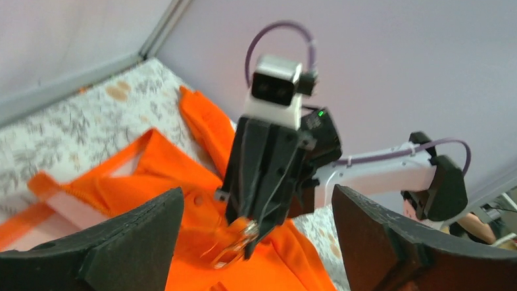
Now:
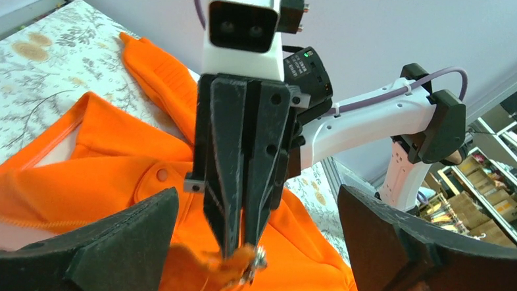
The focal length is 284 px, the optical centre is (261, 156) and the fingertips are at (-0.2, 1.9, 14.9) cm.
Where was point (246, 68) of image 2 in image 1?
[272, 116]
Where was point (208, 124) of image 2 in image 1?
[239, 149]
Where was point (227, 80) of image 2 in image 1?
[257, 122]
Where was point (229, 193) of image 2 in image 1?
[245, 195]
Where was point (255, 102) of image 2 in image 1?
[274, 138]
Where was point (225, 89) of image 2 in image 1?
[255, 127]
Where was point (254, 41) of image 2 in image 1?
[280, 99]
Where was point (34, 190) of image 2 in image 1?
[107, 193]
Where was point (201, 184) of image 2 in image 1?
[226, 196]
